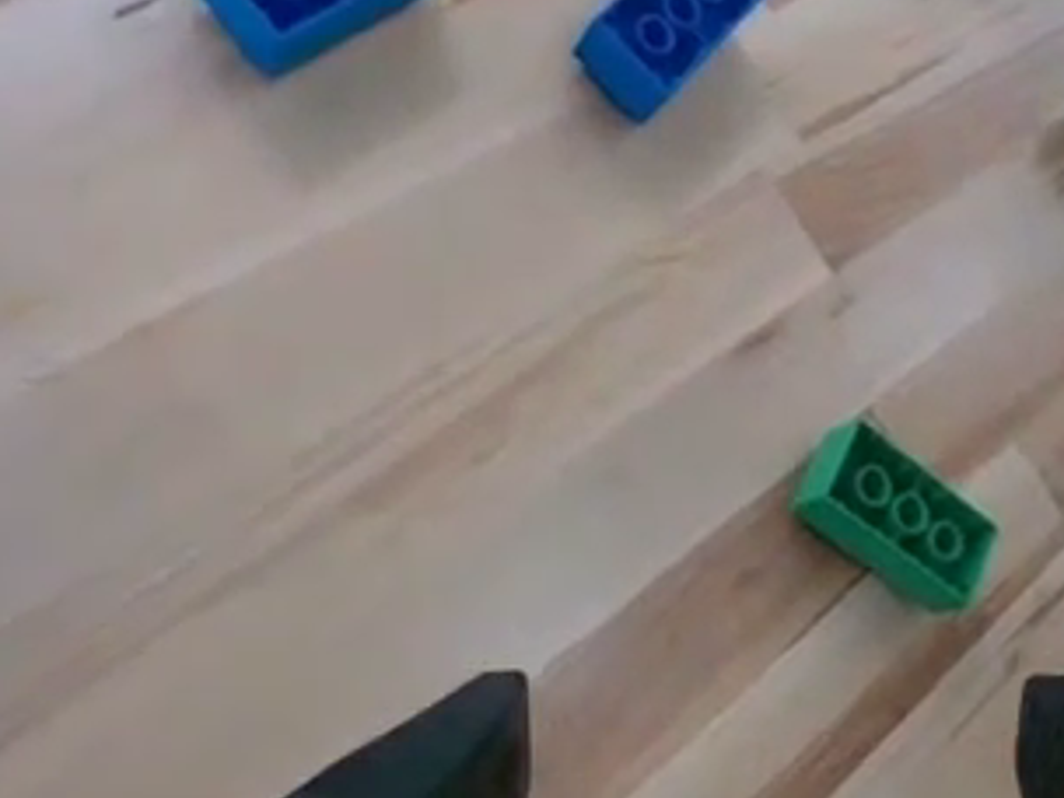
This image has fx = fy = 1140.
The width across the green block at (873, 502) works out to 1.5 inches.
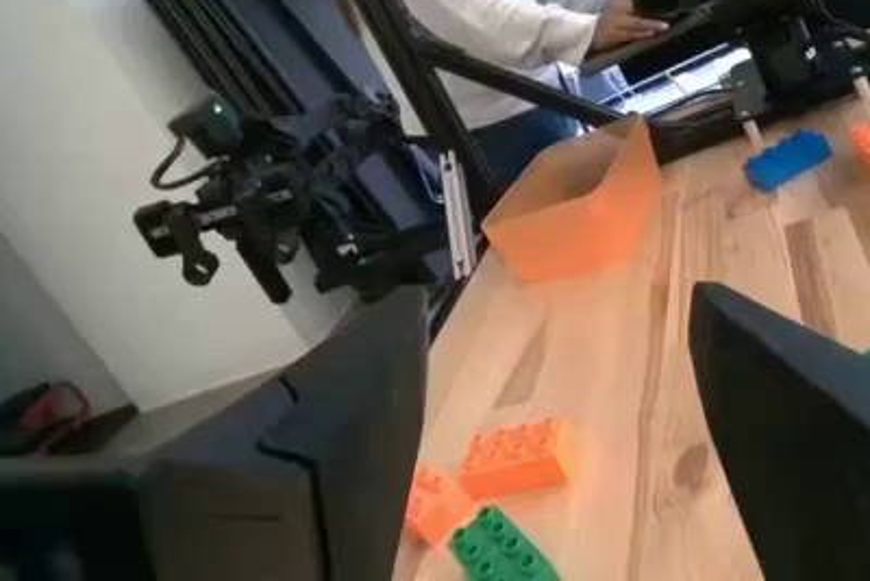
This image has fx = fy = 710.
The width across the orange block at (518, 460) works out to 1.3 inches.
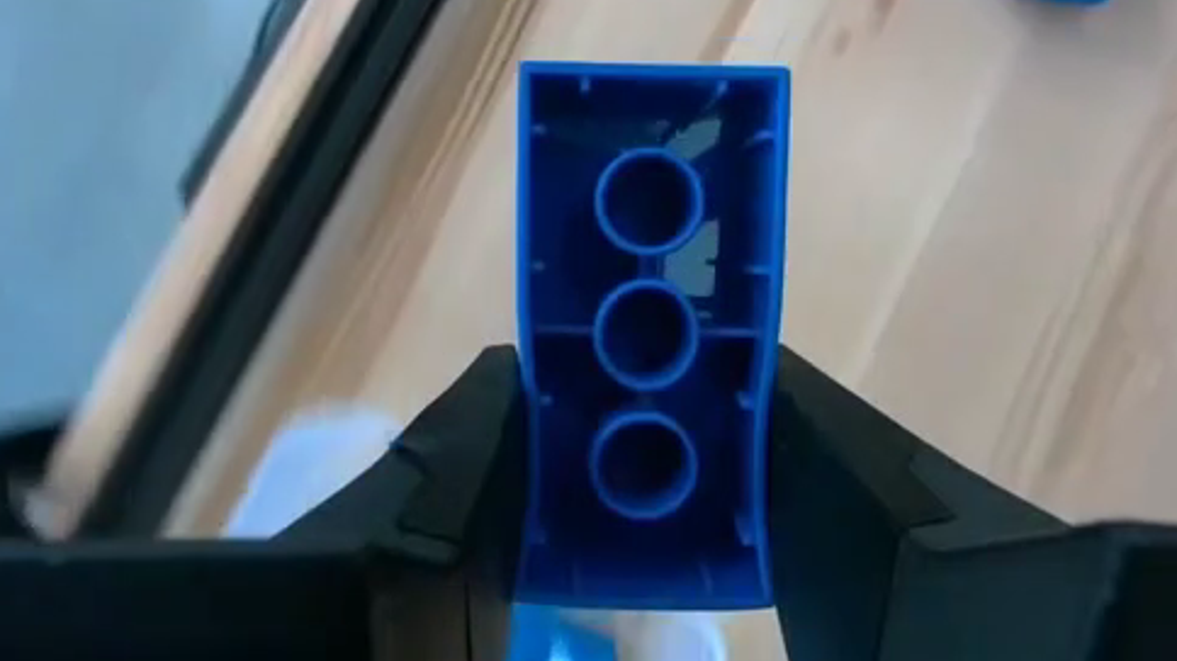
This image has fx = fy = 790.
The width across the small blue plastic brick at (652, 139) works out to 1.1 inches.
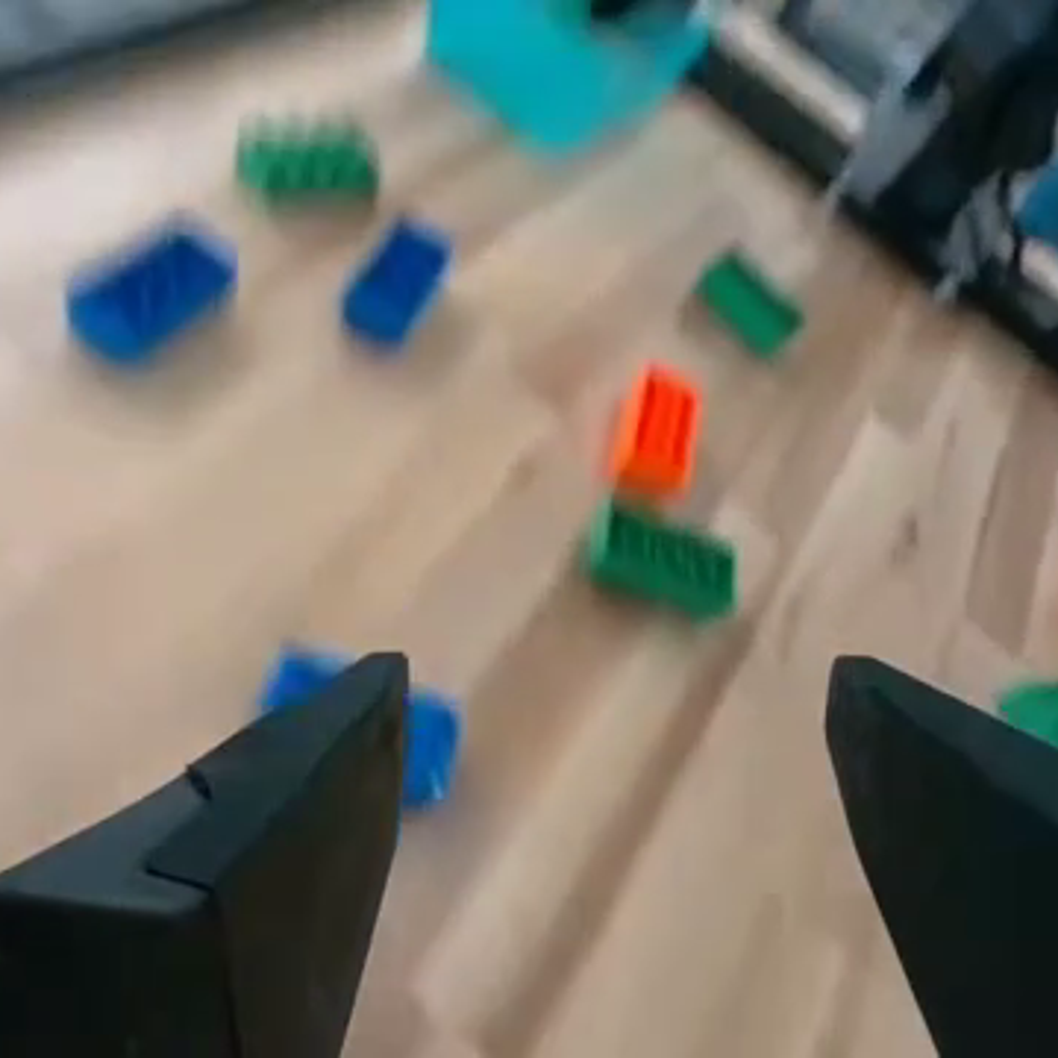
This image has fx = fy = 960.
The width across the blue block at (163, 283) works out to 1.5 inches.
